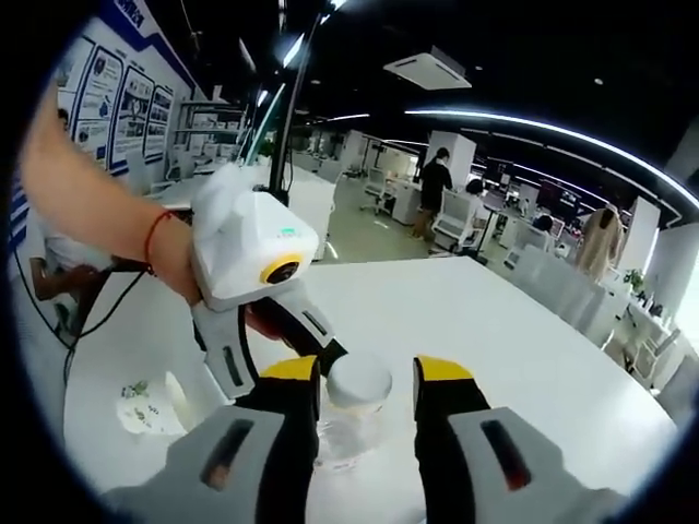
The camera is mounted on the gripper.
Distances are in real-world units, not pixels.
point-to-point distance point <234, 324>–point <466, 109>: 4.83 m
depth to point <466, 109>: 3.43 m
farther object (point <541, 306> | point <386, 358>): point <541, 306>
